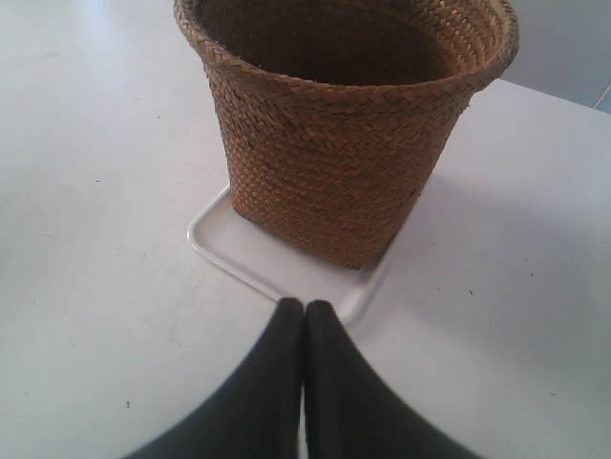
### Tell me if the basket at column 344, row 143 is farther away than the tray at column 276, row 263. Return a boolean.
False

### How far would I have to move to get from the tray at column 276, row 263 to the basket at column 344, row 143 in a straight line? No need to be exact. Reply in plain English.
It comes to 7 inches.

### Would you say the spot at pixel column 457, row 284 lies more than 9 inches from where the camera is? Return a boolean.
True

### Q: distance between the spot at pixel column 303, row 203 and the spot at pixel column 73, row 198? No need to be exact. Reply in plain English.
Around 11 inches.

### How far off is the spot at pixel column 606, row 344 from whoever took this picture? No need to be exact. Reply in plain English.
Close to 18 inches.

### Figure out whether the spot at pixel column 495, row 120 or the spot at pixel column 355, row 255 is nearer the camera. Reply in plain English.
The spot at pixel column 355, row 255 is in front.

